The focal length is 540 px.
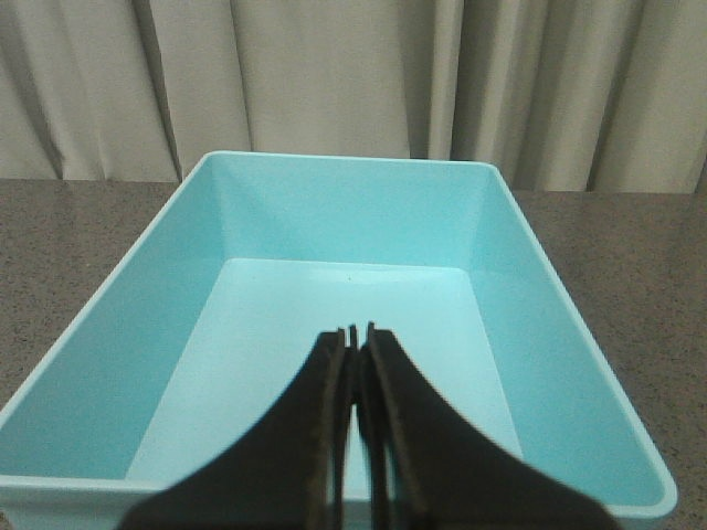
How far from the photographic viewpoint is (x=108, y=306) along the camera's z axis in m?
0.28

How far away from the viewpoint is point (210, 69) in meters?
0.58

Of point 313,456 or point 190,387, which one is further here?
point 190,387

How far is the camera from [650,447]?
0.20 metres

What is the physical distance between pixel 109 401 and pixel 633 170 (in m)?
0.64

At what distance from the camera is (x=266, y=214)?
479 mm

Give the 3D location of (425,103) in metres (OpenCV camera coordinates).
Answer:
(0.083, -0.160, 0.632)

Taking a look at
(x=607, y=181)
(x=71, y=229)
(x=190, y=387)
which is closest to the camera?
(x=190, y=387)

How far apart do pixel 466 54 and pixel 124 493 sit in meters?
0.57

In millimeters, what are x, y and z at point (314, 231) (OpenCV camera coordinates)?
(-36, -8, 485)

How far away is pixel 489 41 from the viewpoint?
60.7cm

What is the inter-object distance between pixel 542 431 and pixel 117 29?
538 millimetres

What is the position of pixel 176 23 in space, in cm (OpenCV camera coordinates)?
(-18.0, -22.0, 55.3)

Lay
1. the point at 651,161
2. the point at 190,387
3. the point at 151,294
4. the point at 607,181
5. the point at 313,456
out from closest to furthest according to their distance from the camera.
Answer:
1. the point at 313,456
2. the point at 151,294
3. the point at 190,387
4. the point at 651,161
5. the point at 607,181

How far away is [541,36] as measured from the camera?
61.8 cm

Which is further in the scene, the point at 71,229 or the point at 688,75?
the point at 688,75

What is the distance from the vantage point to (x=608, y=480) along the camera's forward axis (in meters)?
0.22

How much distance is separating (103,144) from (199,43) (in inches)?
6.54

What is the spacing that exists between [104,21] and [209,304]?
32.6 cm

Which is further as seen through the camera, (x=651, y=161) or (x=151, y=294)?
(x=651, y=161)

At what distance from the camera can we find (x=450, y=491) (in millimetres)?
62

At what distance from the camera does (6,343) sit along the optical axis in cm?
39.5

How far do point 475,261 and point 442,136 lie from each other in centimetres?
22.2
